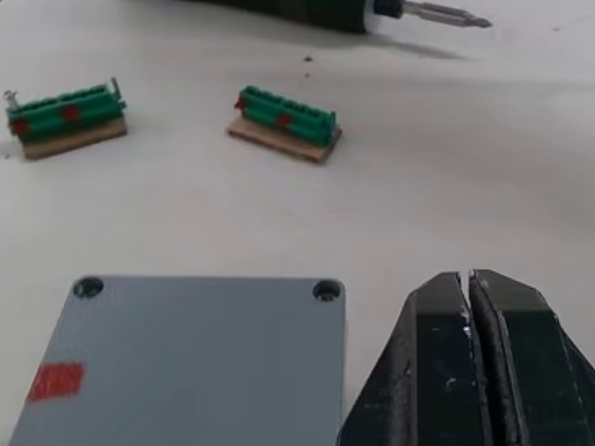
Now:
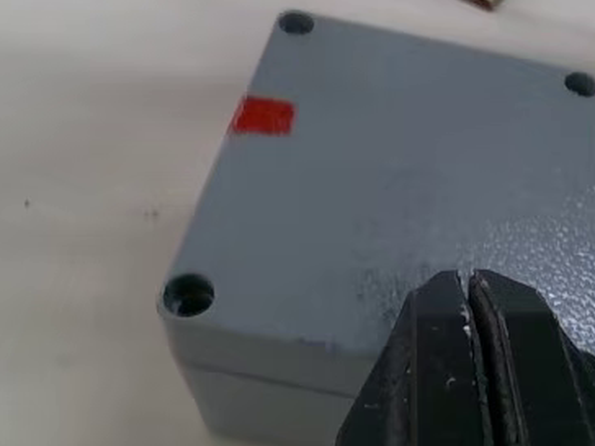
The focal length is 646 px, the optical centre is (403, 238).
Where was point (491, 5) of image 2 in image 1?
[319, 160]
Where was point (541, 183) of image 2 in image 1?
[288, 406]
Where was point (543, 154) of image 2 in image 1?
[292, 376]
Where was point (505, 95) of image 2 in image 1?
[263, 322]
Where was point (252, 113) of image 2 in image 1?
[47, 380]
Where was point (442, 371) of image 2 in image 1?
on the gripper
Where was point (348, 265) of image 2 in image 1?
out of view
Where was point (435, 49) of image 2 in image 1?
[207, 284]
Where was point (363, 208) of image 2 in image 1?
out of view
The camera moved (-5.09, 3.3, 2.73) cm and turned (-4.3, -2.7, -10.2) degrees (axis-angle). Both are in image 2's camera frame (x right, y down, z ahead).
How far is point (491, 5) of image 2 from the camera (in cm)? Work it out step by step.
Same point in image 1: (319, 160)
Lens distortion: small
With the camera's turn undone = (319, 160) rotated by (4.3, 2.7, 10.2) degrees = (368, 100)
Parallax in x = 368 − 491 = -123 px
Pixels from centre = 368 − 403 = -35 px
Depth = (focal length × move right − pixels from centre × move ahead) / parallax = (646 × (-5.09) − (-35) × 2.73) / (-123) = (-3288.14 − (-95.55)) / (-123) = -3192.59 / (-123) = 26.0 cm
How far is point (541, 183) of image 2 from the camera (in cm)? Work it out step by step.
Same point in image 1: (288, 406)
Lens distortion: small
With the camera's turn undone = (288, 406) rotated by (4.3, 2.7, 10.2) degrees = (298, 335)
Parallax in x = 298 − 541 = -243 px
Pixels from centre = 298 − 403 = -105 px
Depth = (focal length × move right − pixels from centre × move ahead) / parallax = (646 × (-5.09) − (-105) × 2.73) / (-243) = (-3288.14 − (-286.65)) / (-243) = -3001.49 / (-243) = 12.4 cm
